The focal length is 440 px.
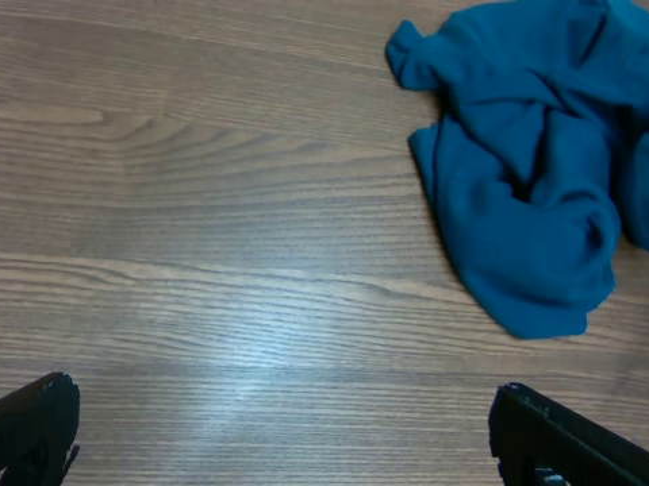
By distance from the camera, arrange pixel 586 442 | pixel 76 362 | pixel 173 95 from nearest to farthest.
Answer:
pixel 586 442 → pixel 76 362 → pixel 173 95

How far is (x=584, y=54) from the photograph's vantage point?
461mm

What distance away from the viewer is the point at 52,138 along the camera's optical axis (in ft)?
1.042

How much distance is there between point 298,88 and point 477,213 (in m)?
0.193

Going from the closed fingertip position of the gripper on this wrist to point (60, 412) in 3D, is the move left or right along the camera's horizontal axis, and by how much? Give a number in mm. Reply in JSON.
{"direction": "left", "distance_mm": 45}

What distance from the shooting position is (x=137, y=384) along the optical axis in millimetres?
282

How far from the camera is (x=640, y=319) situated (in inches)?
16.70

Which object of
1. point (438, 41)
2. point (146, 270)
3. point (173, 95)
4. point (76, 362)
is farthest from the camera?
point (438, 41)

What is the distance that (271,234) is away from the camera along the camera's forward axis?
34.5cm

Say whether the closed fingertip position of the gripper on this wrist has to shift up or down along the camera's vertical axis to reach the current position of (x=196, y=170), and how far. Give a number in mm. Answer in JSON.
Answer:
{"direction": "up", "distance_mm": 92}

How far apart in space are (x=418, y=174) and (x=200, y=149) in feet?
0.636

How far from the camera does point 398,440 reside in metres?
0.323

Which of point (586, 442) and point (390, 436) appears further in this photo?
point (390, 436)

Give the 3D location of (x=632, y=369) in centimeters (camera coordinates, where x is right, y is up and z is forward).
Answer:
(26.8, -11.1, 40.3)

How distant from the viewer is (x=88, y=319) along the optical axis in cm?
28.6

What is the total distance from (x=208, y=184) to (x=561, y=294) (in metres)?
0.302

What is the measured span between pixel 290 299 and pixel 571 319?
0.245 meters

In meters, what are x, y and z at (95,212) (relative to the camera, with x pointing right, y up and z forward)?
(-0.169, 0.022, 0.310)

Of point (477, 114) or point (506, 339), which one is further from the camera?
point (477, 114)

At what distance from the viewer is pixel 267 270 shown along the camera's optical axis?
335mm

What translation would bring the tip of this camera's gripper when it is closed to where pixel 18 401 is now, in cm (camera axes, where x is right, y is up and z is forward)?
(-4.5, 0.6, -2.2)

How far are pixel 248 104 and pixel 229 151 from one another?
0.169ft

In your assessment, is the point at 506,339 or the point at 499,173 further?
the point at 499,173

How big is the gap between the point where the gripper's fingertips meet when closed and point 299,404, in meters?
0.230

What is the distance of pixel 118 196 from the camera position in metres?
0.319

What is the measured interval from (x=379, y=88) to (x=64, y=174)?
0.289 m

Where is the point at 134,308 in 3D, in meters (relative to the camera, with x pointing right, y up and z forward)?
(-0.133, -0.046, 0.297)
